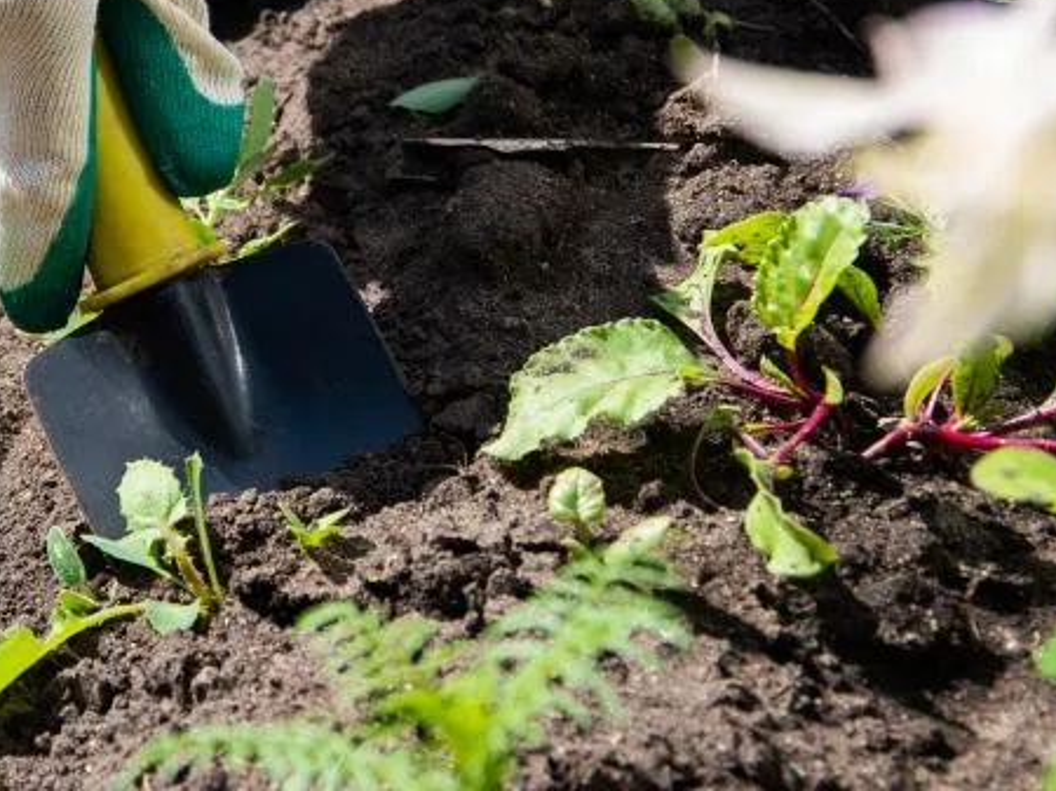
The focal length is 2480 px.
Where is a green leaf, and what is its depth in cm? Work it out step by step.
Position in the image: (592, 383)
Edges: (486, 447), (681, 343)
Apparent span = √((681 - 486)² + (447 - 343)²) = 221 px
Actual span ≈ 5.4 cm
Distance from the camera = focal length × actual span / apparent span = 2480 × 5.4 / 221 = 60.6 cm
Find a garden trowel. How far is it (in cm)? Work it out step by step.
Position in the image: (205, 348)
Edges: (88, 264), (369, 451)
Apparent span = √((369 - 88)² + (451 - 264)²) = 338 px
Actual span ≈ 9.3 cm
Distance from the camera = focal length × actual span / apparent span = 2480 × 9.3 / 338 = 68.2 cm
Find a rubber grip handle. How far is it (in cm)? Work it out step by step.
Position in the image: (132, 207)
Edges: (97, 41), (149, 287)
Apparent span = √((149 - 97)² + (287 - 41)²) = 251 px
Actual span ≈ 6.9 cm
Distance from the camera = focal length × actual span / apparent span = 2480 × 6.9 / 251 = 68.2 cm
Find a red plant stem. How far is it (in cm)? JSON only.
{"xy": [1012, 442], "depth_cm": 58.4}
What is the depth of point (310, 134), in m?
0.805
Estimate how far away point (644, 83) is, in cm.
76.6
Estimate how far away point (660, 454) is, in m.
0.626
